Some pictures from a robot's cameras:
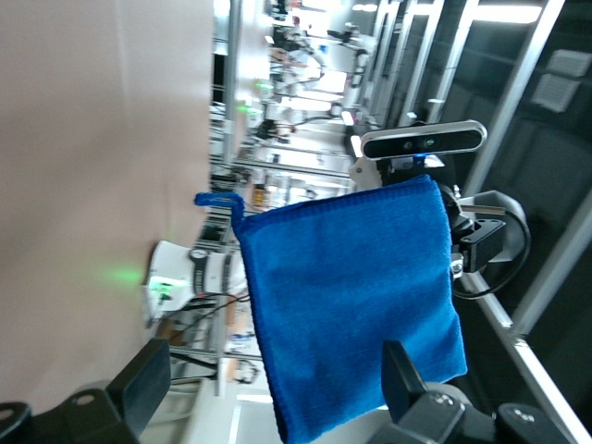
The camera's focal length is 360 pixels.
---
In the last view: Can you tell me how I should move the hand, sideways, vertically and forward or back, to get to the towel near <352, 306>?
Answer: Right: 4.1 cm, up: 1.2 cm and forward: 4.4 cm
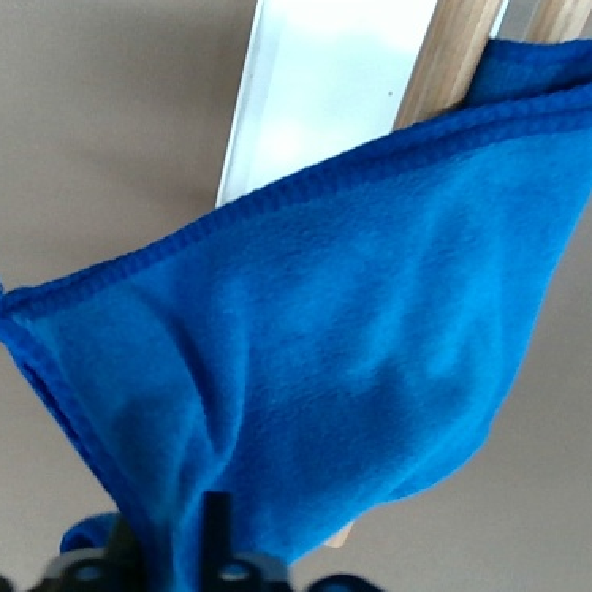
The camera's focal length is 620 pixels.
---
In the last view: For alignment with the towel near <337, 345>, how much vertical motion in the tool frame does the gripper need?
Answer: Up: 5.7 cm
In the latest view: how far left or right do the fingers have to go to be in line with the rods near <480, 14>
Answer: Right: 7.5 cm
